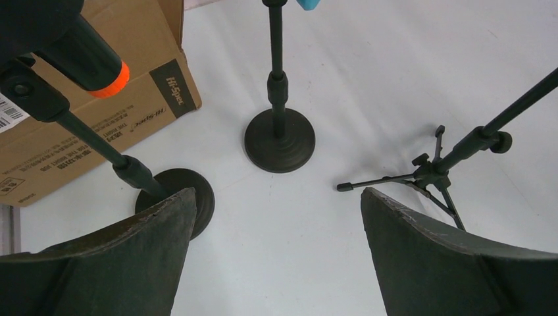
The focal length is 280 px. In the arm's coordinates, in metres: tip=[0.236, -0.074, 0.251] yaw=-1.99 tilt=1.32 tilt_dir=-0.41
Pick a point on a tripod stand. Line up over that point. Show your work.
Tripod stand: at (485, 138)
Where the gripper would land: (285, 253)
Gap right in the picture ≈ 0.190 m
Gap up in the picture ≈ 0.082 m
Picture right, in the arm's axes = (cos(yaw), sin(yaw)) = (cos(-1.99), sin(-1.99)) = (-0.407, -0.913)
Picture up, in the arm's axes = (-sin(yaw), cos(yaw)) = (0.913, -0.407)
Move = gap right × picture right + gap up × picture up = 0.190 × (-0.407, -0.913) + 0.082 × (0.913, -0.407) = (-0.002, -0.207) m
Target = tip + move = (0.236, -0.074) + (-0.002, -0.207) = (0.234, -0.281) m
Length of the move = √((-0.002)² + (-0.207)²) = 0.207 m
Lined up already (within 0.02 m)? 0.207 ≥ 0.02, so no
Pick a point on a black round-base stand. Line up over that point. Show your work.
Black round-base stand: at (177, 179)
Where the gripper would land: (285, 253)
Gap right in the picture ≈ -0.154 m
Gap up in the picture ≈ 0.100 m
Picture right, in the arm's axes = (cos(yaw), sin(yaw)) = (cos(-1.99), sin(-1.99)) = (-0.407, -0.913)
Picture up, in the arm's axes = (-sin(yaw), cos(yaw)) = (0.913, -0.407)
Move = gap right × picture right + gap up × picture up = -0.154 × (-0.407, -0.913) + 0.100 × (0.913, -0.407) = (0.154, 0.100) m
Target = tip + move = (0.236, -0.074) + (0.154, 0.100) = (0.390, 0.026) m
Length of the move = √(0.154² + 0.100²) = 0.184 m
Lined up already (within 0.02 m)? 0.184 ≥ 0.02, so no
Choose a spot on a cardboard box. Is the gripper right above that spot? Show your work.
Cardboard box: at (45, 157)
Where the gripper would land: (285, 253)
Gap right in the picture ≈ -0.298 m
Gap up in the picture ≈ 0.106 m
Picture right, in the arm's axes = (cos(yaw), sin(yaw)) = (cos(-1.99), sin(-1.99)) = (-0.407, -0.913)
Picture up, in the arm's axes = (-sin(yaw), cos(yaw)) = (0.913, -0.407)
Move = gap right × picture right + gap up × picture up = -0.298 × (-0.407, -0.913) + 0.106 × (0.913, -0.407) = (0.218, 0.229) m
Target = tip + move = (0.236, -0.074) + (0.218, 0.229) = (0.454, 0.155) m
Length of the move = √(0.218² + 0.229²) = 0.316 m
Lined up (within 0.02 m)? 0.316 ≥ 0.02, so no
